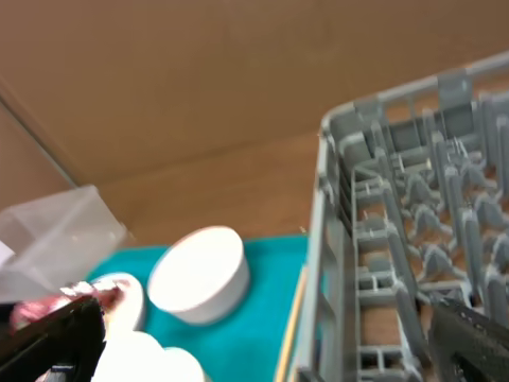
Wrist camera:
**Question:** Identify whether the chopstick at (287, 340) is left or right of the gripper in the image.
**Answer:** Right.

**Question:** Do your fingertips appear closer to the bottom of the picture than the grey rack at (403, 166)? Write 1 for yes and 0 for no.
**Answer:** 1.

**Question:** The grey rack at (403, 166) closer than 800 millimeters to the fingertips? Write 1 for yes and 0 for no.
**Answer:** 1

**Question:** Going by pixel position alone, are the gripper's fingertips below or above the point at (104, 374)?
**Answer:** Above.

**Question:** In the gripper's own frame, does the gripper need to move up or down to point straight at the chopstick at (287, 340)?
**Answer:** Down.

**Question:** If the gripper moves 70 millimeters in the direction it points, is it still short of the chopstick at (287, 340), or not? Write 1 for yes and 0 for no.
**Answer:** 1

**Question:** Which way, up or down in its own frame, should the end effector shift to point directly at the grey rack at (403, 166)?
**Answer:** Down.

